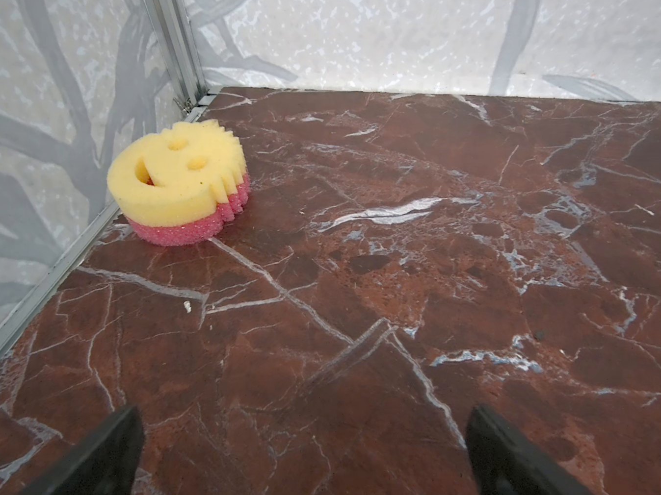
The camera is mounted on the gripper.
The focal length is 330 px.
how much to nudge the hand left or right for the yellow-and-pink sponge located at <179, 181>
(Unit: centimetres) Estimate: 8.6 cm to the left.
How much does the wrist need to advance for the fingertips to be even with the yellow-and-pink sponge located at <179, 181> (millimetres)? 167 mm along the approach axis.
